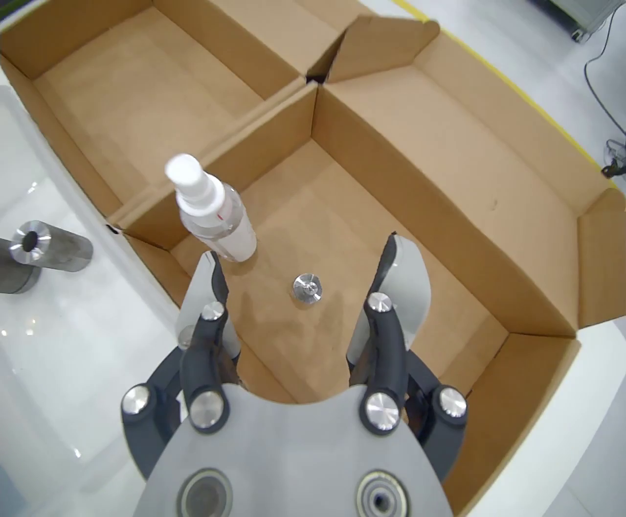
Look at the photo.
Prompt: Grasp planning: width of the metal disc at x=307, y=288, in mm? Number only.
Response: 28

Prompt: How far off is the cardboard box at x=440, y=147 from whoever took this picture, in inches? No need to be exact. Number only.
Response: 9

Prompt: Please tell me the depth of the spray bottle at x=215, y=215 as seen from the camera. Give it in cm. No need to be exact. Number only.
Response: 13

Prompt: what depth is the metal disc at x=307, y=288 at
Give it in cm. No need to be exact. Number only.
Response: 22

